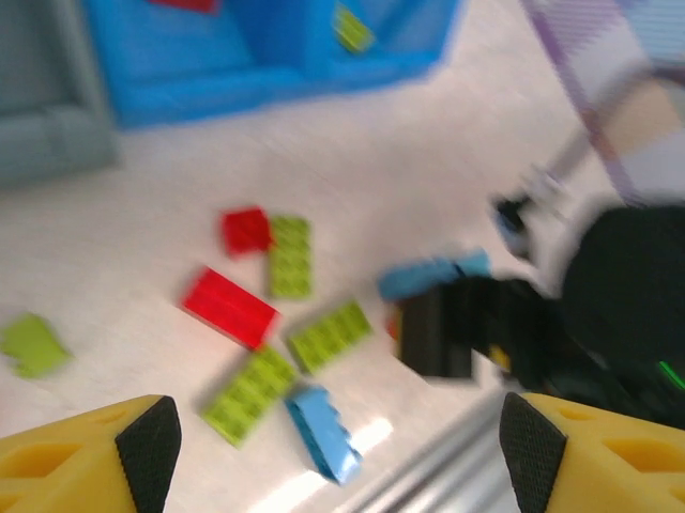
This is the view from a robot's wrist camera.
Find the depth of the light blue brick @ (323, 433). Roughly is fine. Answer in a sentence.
The distance from the camera to the light blue brick @ (323, 433) comes out to 28 cm.
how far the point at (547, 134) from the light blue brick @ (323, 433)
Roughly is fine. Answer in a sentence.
The distance from the point at (547, 134) to the light blue brick @ (323, 433) is 48 cm.
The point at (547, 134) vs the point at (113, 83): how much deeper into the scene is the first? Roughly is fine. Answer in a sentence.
The depth gap between the point at (113, 83) and the farther point at (547, 134) is 31 cm.
